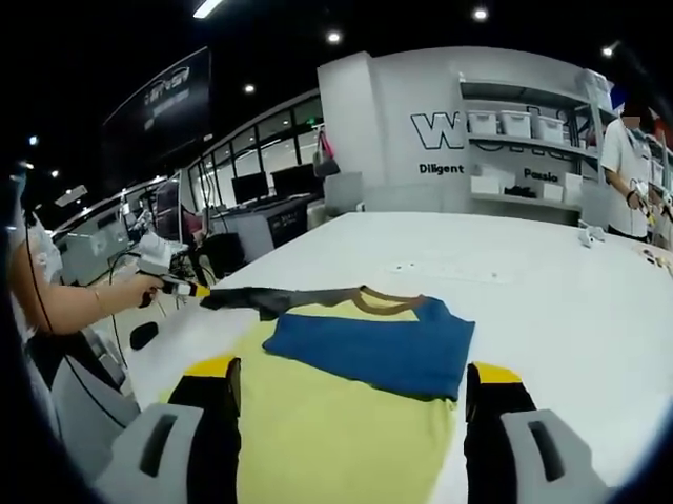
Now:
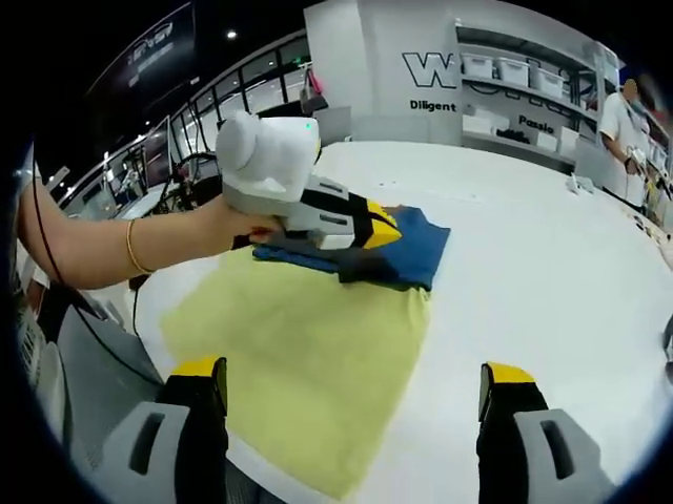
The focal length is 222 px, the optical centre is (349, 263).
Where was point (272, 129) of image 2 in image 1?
moved
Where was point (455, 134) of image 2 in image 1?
[465, 198]
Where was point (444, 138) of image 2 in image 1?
[454, 202]
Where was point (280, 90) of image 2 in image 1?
[294, 151]
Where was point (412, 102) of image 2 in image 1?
[421, 166]
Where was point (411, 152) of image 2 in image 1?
[426, 225]
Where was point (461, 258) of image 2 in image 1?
[486, 356]
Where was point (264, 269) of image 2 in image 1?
[274, 365]
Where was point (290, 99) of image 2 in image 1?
[304, 161]
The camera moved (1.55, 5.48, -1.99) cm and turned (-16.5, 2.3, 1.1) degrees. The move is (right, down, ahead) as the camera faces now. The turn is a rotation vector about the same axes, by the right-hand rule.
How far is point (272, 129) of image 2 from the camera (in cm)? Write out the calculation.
Same point in image 1: it moved, so can't triangulate
Estimated depth ≈ 13.5 cm
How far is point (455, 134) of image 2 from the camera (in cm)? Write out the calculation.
Same point in image 1: (465, 198)
Lens distortion: too large to triangulate
Estimated depth ≈ 200.7 cm
